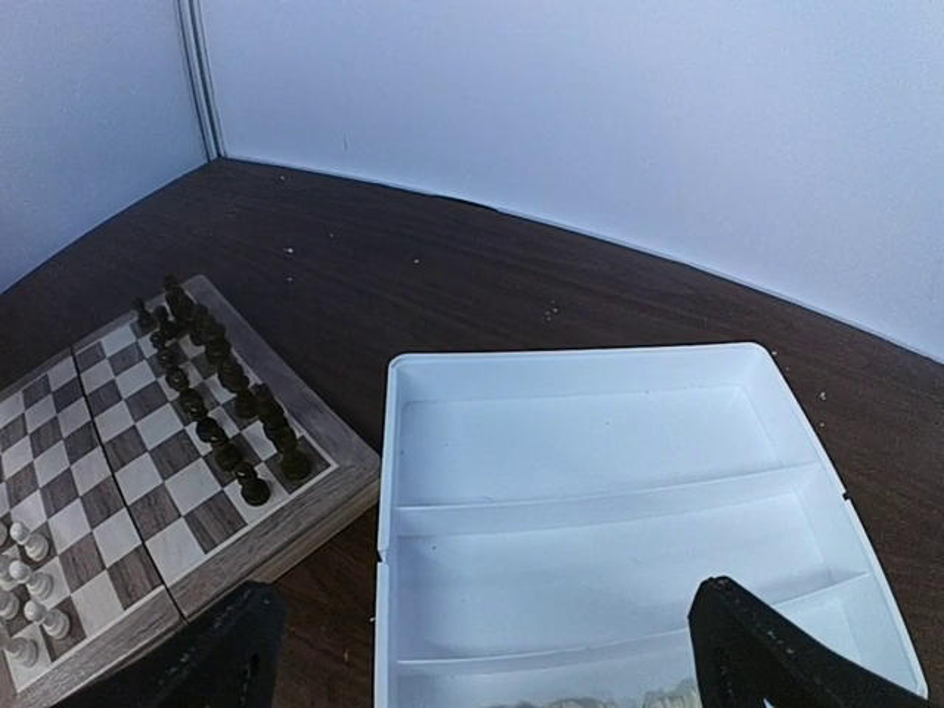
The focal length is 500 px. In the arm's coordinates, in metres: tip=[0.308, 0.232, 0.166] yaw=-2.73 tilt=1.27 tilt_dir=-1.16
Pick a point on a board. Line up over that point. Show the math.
Board: at (152, 531)
Going straight down, the gripper lands: below the picture
Gap right in the picture: about -0.187 m
Gap up in the picture: about 0.072 m
Picture right, in the arm's axes = (cos(yaw), sin(yaw)) = (cos(-2.73), sin(-2.73)) = (-0.916, -0.400)
Picture up, in the arm's axes = (-sin(yaw), cos(yaw)) = (0.400, -0.916)
Move = gap right * picture right + gap up * picture up = -0.187 * (-0.916, -0.400) + 0.072 * (0.400, -0.916) = (0.200, 0.009) m
Goal = tip + move = (0.308, 0.232) + (0.200, 0.009) = (0.508, 0.241) m
Length of the move = sqrt(0.200^2 + 0.009^2) = 0.200 m
Lined up to begin with (within 0.02 m)? 0.200 >= 0.02, so no
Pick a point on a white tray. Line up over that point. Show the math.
White tray: at (565, 490)
Going straight down, the gripper lands: below the picture
Gap right in the picture: about 0.049 m
Gap up in the picture: about 0.129 m
Picture right, in the arm's axes = (cos(yaw), sin(yaw)) = (cos(-2.73), sin(-2.73)) = (-0.916, -0.400)
Picture up, in the arm's axes = (-sin(yaw), cos(yaw)) = (0.400, -0.916)
Move = gap right * picture right + gap up * picture up = 0.049 * (-0.916, -0.400) + 0.129 * (0.400, -0.916) = (0.007, -0.138) m
Goal = tip + move = (0.308, 0.232) + (0.007, -0.138) = (0.315, 0.094) m
Length of the move = sqrt(0.007^2 + (-0.138)^2) = 0.138 m
Lined up to begin with (within 0.02 m)? 0.138 >= 0.02, so no
